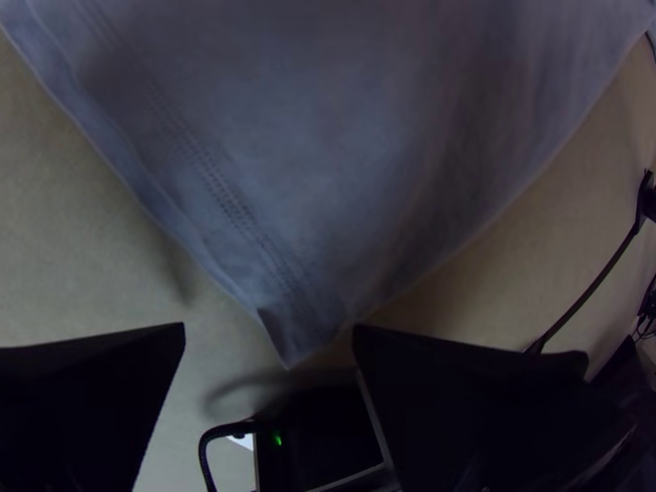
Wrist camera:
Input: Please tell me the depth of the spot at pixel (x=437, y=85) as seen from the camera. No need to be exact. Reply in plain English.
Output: The depth of the spot at pixel (x=437, y=85) is 10 centimeters.
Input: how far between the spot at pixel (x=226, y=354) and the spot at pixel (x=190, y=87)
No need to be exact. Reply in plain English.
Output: Straight-line distance, the spot at pixel (x=226, y=354) to the spot at pixel (x=190, y=87): 11 centimeters.
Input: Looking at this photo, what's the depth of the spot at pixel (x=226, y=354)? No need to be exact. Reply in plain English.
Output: Judging by eye, the spot at pixel (x=226, y=354) is 13 centimeters from the camera.
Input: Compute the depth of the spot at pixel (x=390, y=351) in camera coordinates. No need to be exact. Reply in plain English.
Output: The distance between the lens and the spot at pixel (x=390, y=351) is 9 centimeters.
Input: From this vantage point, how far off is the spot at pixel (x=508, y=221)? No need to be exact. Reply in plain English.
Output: The estimated depth of the spot at pixel (x=508, y=221) from the camera is 14 centimeters.
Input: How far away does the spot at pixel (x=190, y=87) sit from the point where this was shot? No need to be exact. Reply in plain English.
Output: The camera depth at the spot at pixel (x=190, y=87) is 8 centimeters.
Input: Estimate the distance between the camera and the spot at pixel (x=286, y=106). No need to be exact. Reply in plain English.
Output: In this image, the depth of the spot at pixel (x=286, y=106) is roughly 9 centimeters.
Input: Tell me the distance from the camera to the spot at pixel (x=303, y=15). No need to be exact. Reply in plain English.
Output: The camera depth at the spot at pixel (x=303, y=15) is 8 centimeters.
